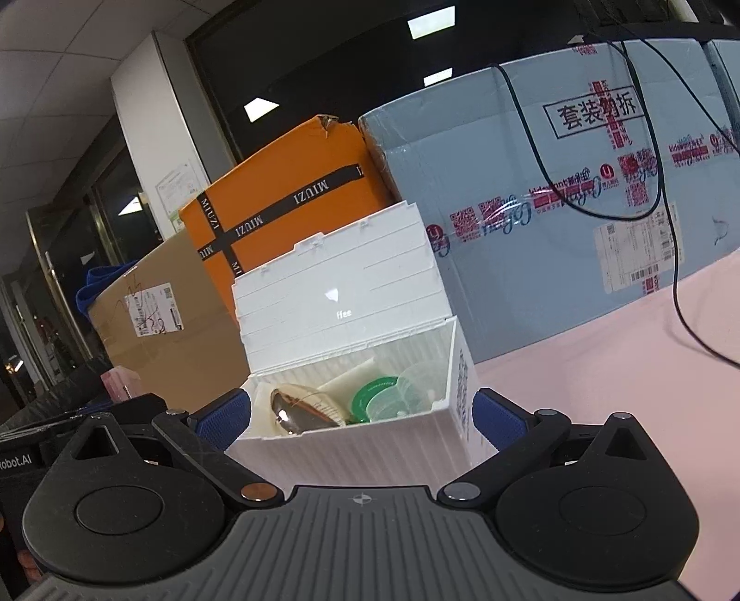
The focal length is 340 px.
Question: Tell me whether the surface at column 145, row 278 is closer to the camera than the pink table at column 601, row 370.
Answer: No.

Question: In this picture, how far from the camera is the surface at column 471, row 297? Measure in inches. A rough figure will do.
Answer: Roughly 13in from the viewpoint.

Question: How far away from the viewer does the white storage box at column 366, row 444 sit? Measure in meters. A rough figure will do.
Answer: It's about 0.18m away.

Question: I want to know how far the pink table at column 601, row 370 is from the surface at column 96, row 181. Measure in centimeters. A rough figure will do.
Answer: It comes to 359cm.

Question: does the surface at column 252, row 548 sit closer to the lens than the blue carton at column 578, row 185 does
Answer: Yes.

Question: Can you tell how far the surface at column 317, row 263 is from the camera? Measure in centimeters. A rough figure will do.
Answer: Around 31cm.

